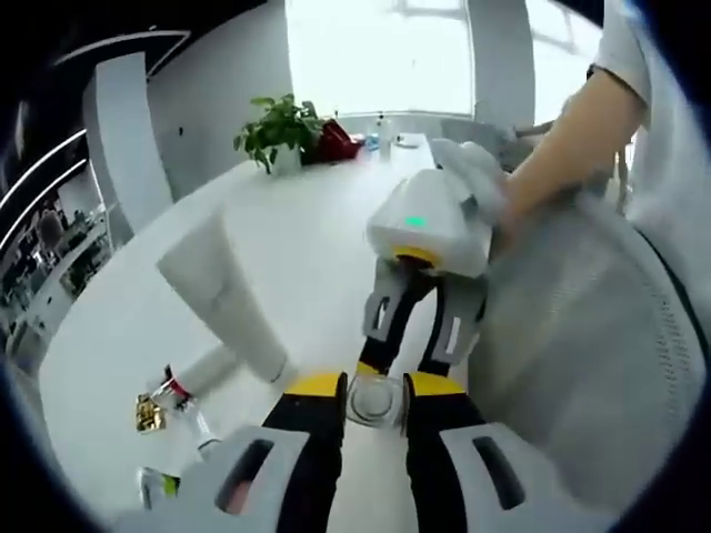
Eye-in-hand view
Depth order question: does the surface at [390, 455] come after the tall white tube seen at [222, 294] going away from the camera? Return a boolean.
true

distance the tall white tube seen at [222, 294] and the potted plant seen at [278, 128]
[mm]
832 mm or so.

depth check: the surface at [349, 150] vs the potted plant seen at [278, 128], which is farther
It would be the surface at [349, 150].

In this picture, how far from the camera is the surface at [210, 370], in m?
The depth is 0.217 m.

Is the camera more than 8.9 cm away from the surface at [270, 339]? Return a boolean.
true

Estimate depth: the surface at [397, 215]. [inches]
It's about 4.6 in away.

